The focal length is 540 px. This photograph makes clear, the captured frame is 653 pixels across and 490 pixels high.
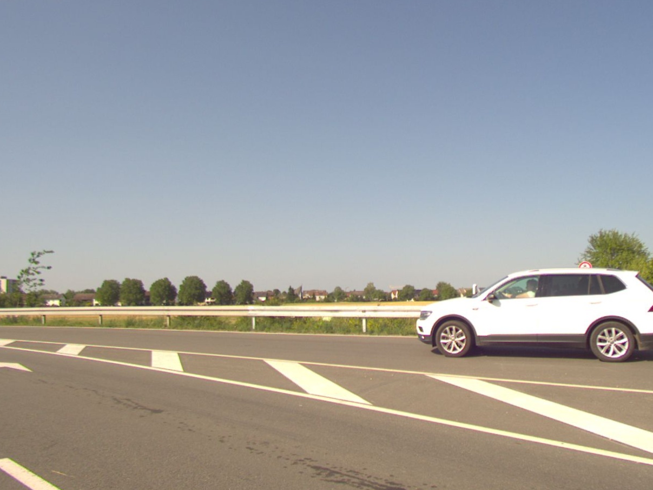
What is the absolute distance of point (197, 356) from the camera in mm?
11271

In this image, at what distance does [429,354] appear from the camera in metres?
10.4

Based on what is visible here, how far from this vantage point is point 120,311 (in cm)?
2137

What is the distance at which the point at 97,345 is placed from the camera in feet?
47.4

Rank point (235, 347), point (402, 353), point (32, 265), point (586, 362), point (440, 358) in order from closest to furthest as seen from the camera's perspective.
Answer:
point (586, 362), point (440, 358), point (402, 353), point (235, 347), point (32, 265)

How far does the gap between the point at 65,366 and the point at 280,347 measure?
4.34m

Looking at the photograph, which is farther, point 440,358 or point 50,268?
point 50,268

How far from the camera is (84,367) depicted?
1025 cm

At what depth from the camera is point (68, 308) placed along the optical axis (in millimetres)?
23230

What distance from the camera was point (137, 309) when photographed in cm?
2067

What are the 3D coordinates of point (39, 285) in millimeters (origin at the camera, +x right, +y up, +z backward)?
(-17286, -2425, -34668)

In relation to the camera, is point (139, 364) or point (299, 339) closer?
point (139, 364)

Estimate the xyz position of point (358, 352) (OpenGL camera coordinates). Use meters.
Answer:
(0.69, -2.16, -11.06)

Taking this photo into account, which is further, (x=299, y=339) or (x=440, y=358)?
(x=299, y=339)

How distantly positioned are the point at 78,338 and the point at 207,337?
13.9 feet

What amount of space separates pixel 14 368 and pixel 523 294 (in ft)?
31.7

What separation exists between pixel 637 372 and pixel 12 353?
12941 millimetres

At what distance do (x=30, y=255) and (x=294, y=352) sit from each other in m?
28.7

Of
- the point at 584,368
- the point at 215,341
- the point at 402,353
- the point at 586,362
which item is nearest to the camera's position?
the point at 584,368

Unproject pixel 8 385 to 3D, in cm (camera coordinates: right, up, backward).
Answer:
(-478, -208, -862)

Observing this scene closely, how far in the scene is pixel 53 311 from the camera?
23.7 metres

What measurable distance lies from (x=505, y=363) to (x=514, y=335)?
1.92 feet

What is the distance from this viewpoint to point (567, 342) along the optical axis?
9.02 m
